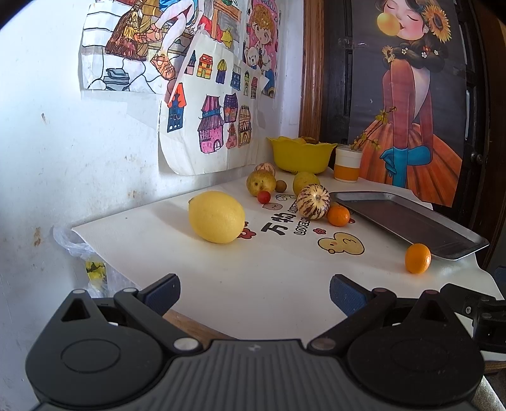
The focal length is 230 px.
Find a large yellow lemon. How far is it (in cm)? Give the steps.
Location: (217, 216)
Endpoints: (188, 217), (244, 217)
Size in the image = 244 - 188 = 56 px
True size ~ 5.8 cm
Depth = focal length * true size / size in the image = 230 * 5.8 / 56 = 23.8 cm
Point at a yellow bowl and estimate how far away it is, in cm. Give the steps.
Location: (294, 156)
Endpoints: (273, 153), (329, 157)
Size in the image = sqrt((329 - 273)**2 + (157 - 153)**2) = 56 px
True size ~ 16.4 cm
Depth = focal length * true size / size in the image = 230 * 16.4 / 56 = 67.4 cm
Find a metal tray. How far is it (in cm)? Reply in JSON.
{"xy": [411, 221], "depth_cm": 35.8}
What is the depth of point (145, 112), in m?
0.266
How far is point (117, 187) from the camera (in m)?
0.257
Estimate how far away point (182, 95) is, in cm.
31.6
